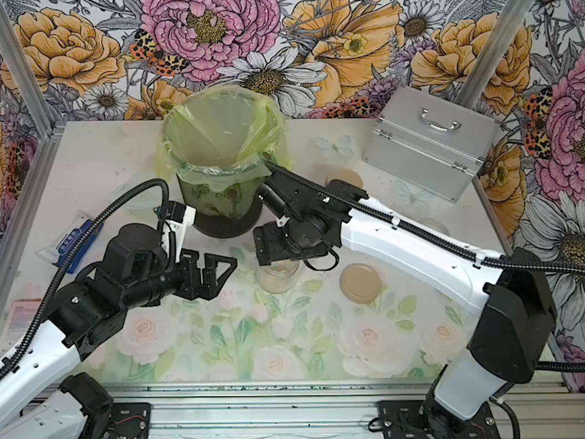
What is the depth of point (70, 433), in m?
0.61
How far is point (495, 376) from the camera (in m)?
0.49
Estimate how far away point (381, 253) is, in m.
0.54
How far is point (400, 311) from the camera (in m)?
0.89
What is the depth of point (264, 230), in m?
0.74
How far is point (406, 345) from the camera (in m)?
0.85
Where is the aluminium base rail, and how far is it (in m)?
(304, 434), 0.747 m
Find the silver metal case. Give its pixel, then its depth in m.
(437, 144), 0.984 m
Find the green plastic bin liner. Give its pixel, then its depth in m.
(224, 138), 0.941 m
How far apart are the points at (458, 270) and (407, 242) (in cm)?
6.1
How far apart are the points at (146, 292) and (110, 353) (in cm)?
31.5
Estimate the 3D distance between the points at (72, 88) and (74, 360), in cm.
84.3
